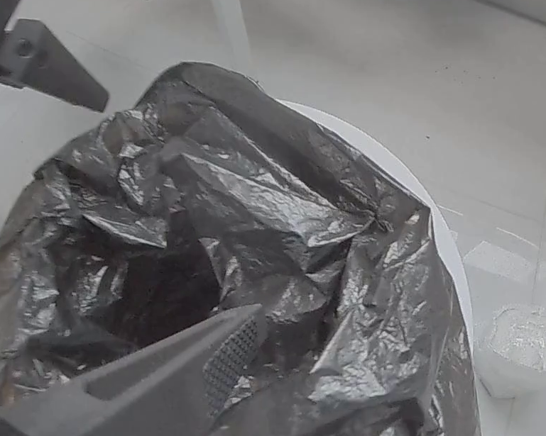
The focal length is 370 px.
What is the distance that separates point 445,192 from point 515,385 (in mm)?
242

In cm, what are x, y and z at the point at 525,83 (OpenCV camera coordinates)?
(40.0, -21.2, 47.0)

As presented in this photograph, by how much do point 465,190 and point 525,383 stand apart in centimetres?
24.6

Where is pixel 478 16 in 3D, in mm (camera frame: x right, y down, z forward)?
(366, -377, 543)

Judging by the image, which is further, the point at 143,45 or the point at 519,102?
the point at 143,45

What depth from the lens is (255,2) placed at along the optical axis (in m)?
0.619

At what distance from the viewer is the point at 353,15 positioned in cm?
57.6

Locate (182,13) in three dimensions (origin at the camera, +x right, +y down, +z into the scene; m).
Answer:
(-0.189, -0.353, 0.632)

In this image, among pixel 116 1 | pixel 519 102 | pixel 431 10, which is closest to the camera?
pixel 519 102

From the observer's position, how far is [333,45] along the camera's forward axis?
1.809 ft

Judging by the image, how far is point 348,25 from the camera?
0.569 metres

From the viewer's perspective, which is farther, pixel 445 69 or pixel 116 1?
pixel 116 1

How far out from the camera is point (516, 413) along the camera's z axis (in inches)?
12.68

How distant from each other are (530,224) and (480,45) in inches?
13.42

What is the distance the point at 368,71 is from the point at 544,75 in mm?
316

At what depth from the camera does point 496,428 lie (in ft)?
1.058

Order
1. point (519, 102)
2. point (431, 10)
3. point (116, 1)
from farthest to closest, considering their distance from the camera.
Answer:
point (116, 1), point (431, 10), point (519, 102)

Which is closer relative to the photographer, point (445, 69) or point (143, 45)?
point (445, 69)

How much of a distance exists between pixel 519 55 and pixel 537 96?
0.098 m

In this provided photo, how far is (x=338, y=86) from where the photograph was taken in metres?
0.516

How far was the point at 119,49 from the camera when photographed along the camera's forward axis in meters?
0.612

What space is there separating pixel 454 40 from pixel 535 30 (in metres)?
0.195

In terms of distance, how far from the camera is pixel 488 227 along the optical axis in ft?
1.312
